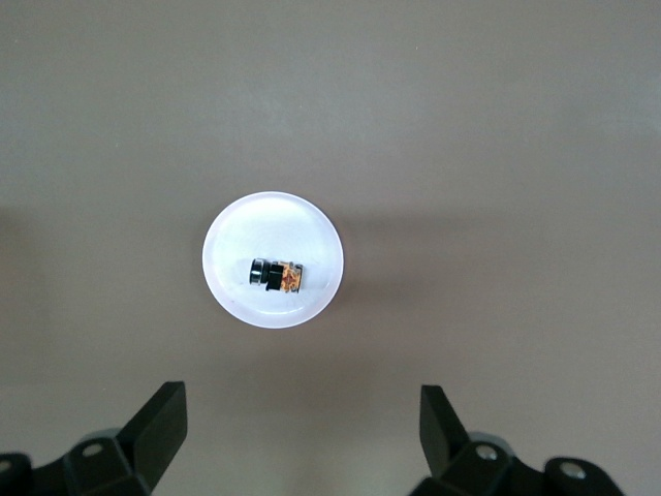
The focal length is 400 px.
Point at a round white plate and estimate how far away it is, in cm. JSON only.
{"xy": [274, 226], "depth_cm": 52.8}
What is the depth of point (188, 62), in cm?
49.0
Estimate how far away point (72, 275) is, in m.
0.545
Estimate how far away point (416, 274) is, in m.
0.552
